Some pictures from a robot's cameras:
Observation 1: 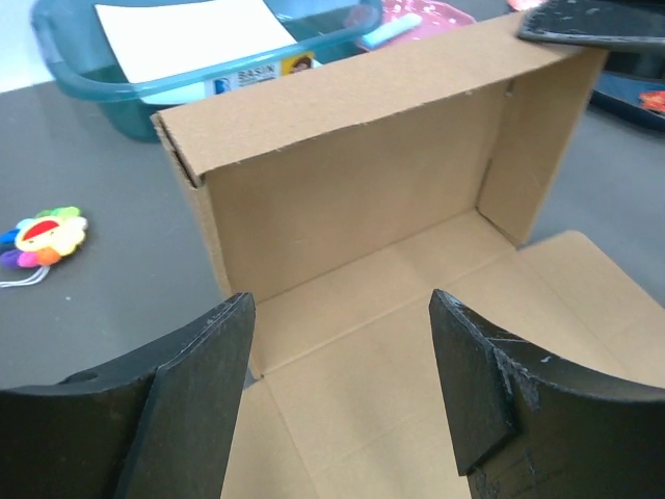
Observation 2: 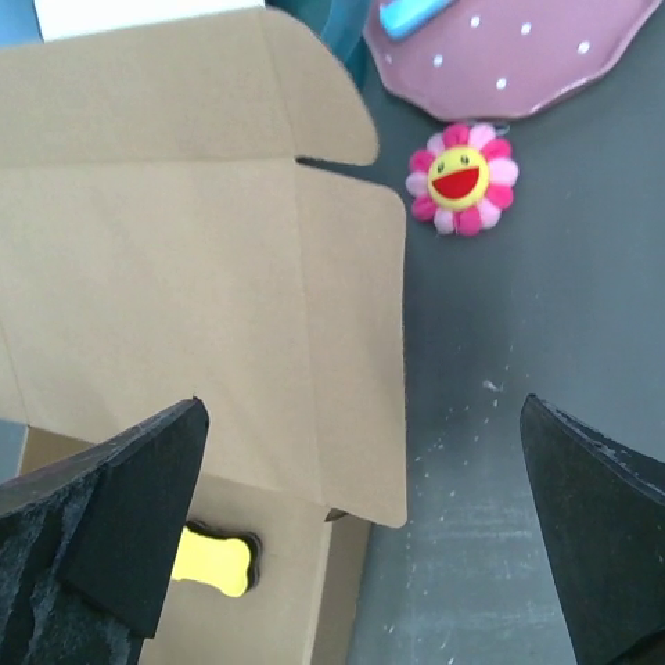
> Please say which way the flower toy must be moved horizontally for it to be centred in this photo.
left
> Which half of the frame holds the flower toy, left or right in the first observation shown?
left
